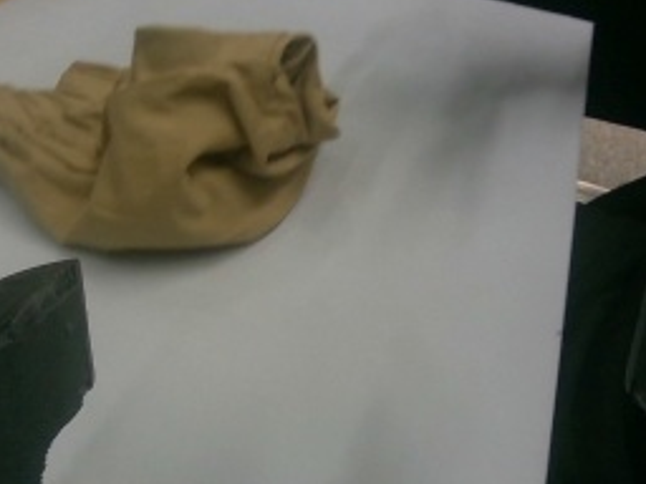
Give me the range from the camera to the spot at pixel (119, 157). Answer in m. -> about 0.249 metres
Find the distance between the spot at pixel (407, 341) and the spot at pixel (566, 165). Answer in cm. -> about 19.5 centimetres
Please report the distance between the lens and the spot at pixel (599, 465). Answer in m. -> about 0.230 metres
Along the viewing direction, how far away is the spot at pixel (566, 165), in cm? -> about 37.0 centimetres
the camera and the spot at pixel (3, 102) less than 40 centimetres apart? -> yep
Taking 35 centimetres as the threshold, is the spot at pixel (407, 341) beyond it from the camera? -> nope
